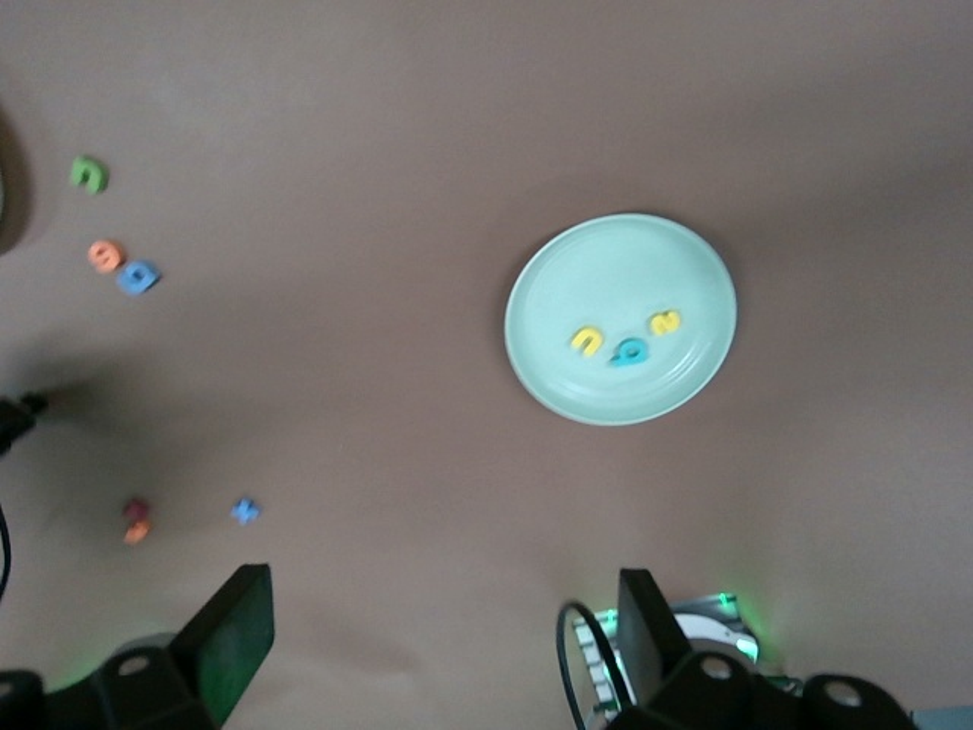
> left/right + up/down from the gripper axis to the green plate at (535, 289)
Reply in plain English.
The sideways and vertical offset from the gripper's axis to the green plate at (535, 289) is 55 millimeters right and 86 millimeters up.
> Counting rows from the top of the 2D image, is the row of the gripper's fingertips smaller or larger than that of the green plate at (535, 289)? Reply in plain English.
The row number is larger for the gripper's fingertips.
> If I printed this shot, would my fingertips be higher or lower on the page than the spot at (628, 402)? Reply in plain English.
In the shot, the fingertips appear lower than the spot at (628, 402).
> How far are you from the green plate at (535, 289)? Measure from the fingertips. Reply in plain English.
The gap from the gripper tips to the green plate at (535, 289) is around 384 millimeters.
